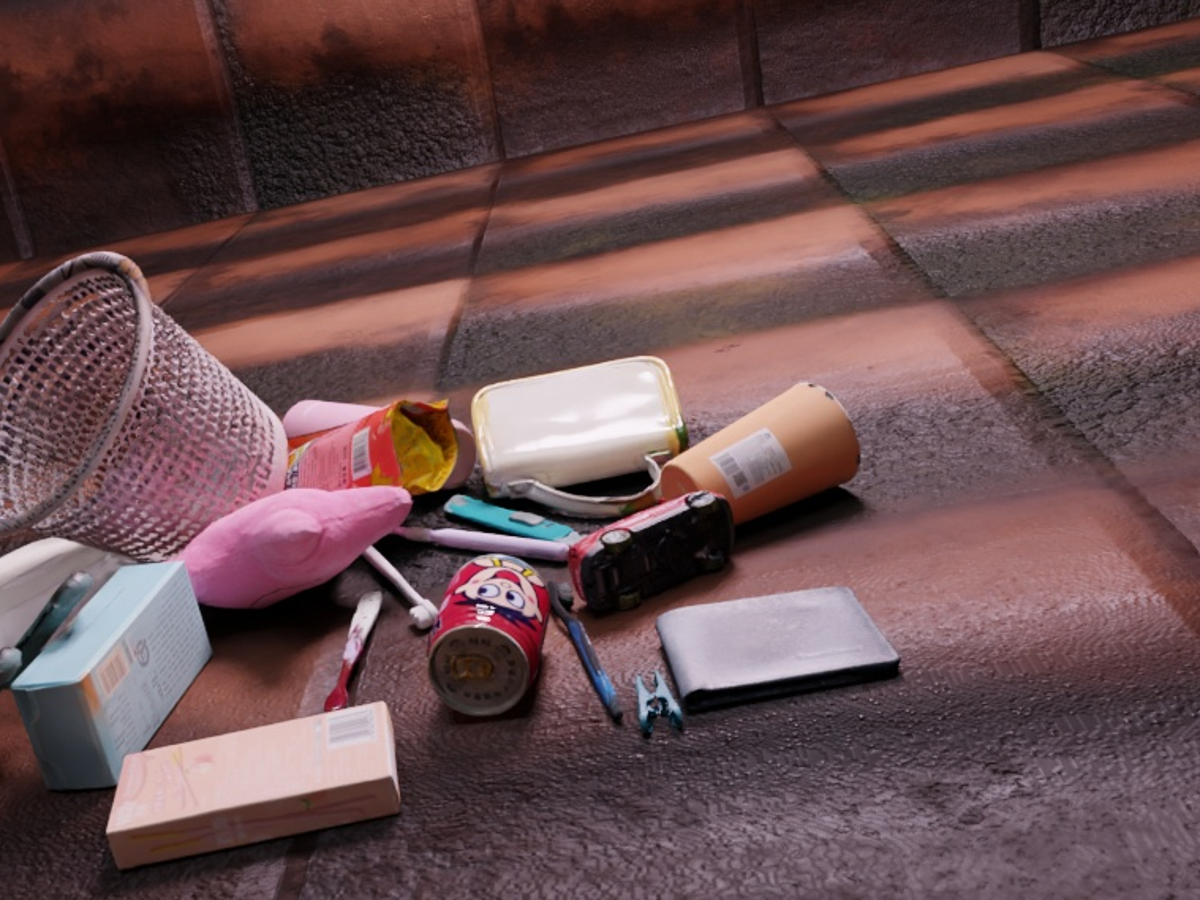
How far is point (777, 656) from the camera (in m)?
0.82
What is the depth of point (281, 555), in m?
1.01
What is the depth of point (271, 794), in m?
0.79
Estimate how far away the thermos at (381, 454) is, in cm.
124.8
